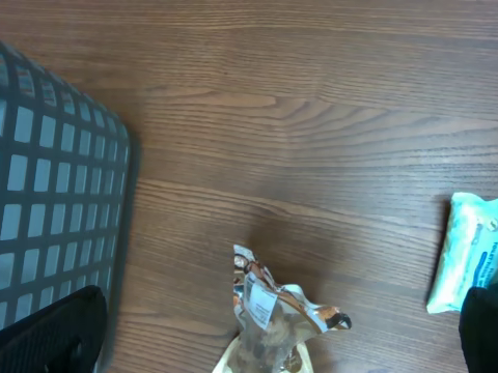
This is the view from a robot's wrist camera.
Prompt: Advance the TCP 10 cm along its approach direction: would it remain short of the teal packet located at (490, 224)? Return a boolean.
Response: true

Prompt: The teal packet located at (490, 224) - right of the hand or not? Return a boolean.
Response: true

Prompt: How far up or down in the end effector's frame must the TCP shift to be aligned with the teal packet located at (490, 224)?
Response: down 10.3 cm

